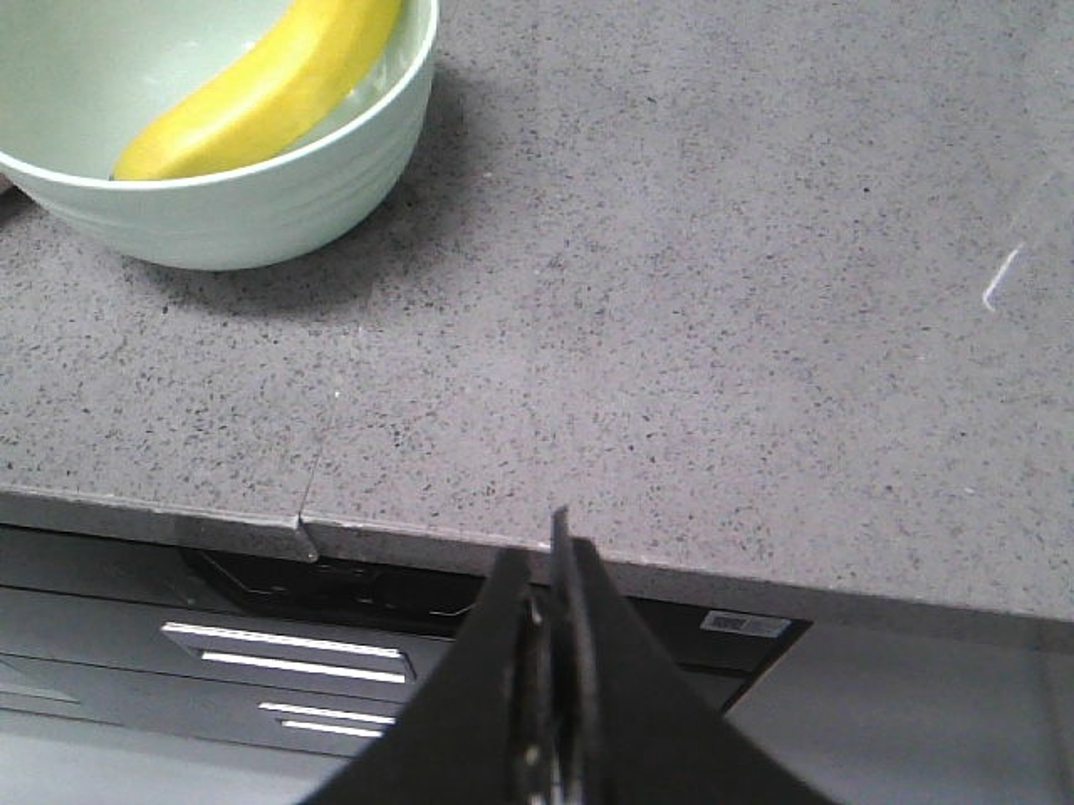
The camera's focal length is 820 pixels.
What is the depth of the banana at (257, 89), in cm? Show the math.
Actual span ≈ 4.0 cm
Edge pixels: (235, 63), (298, 137)
Apparent span = √((298 − 235)² + (137 − 63)²) = 97 px
Distance from the camera = focal length × actual span ÷ apparent span = 820 × 4.0 ÷ 97 = 33.8 cm
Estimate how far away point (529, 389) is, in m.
0.352
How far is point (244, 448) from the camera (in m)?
0.335
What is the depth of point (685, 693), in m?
0.076
